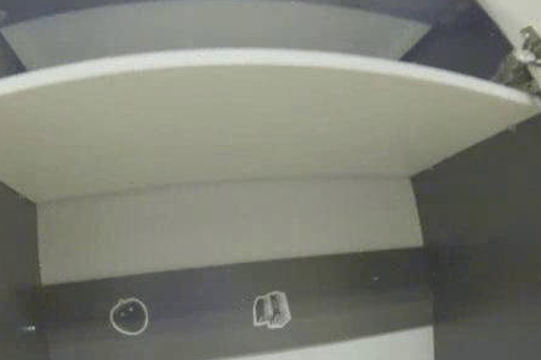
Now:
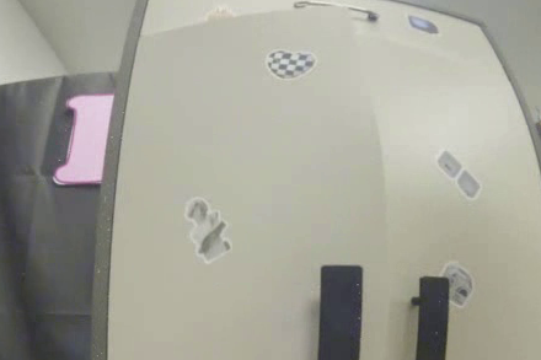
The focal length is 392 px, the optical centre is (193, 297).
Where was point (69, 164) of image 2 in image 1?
out of view
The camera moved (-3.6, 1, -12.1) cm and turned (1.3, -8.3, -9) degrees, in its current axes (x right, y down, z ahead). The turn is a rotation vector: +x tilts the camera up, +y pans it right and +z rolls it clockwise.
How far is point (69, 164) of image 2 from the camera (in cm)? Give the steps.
Match in image 1: out of view, so can't triangulate
Depth ≈ 88.5 cm
